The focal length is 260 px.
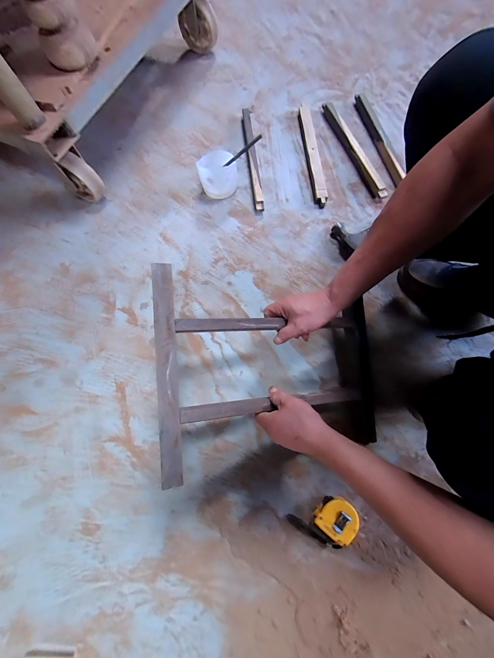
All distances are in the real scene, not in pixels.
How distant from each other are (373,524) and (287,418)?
0.310 meters

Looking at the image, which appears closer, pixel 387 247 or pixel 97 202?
pixel 387 247

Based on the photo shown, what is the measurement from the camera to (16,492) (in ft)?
1.734

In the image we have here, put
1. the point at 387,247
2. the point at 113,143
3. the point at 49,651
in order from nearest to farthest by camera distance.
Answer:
the point at 387,247
the point at 49,651
the point at 113,143

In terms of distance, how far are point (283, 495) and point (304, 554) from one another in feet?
0.326

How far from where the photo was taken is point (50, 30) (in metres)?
0.500

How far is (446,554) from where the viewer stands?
0.760 feet

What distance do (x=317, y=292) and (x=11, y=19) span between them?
0.906m

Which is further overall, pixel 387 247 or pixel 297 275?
pixel 297 275

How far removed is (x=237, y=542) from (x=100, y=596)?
258mm

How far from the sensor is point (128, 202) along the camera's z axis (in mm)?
719

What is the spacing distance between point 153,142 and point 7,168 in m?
0.430

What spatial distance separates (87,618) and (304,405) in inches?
21.53

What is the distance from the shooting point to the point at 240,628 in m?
0.455

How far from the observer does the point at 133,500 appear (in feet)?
1.693

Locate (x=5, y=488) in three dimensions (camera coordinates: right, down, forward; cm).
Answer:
(-48.4, 32.1, 53.2)

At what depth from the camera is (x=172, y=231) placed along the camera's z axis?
2.291ft

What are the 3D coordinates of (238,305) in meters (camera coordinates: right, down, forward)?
(-0.019, -0.055, 0.618)

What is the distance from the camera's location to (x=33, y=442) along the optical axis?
1.814 feet

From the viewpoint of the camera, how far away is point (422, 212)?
32.0 cm

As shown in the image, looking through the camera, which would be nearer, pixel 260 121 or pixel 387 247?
pixel 387 247

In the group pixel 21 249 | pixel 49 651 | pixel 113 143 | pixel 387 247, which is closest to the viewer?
pixel 387 247

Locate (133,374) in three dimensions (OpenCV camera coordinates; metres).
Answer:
(-0.251, 0.101, 0.587)
